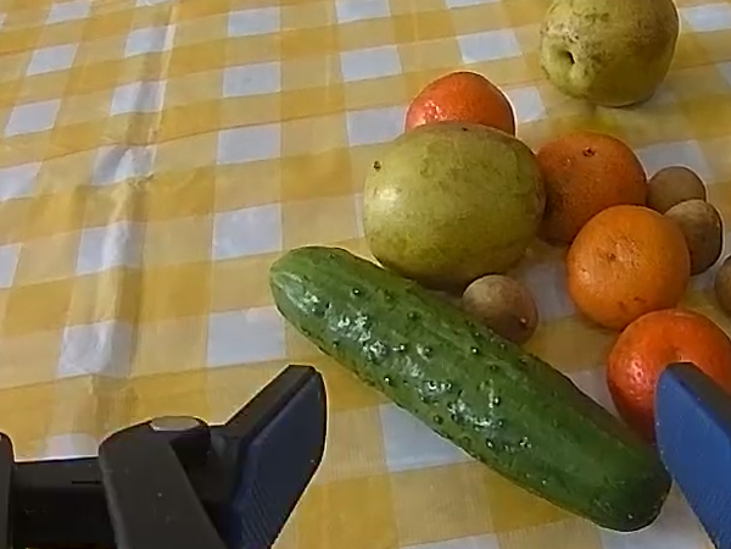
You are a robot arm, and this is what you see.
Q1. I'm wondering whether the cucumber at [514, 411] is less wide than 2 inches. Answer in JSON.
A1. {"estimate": true}

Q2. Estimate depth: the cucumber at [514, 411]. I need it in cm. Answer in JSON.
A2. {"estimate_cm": 27}

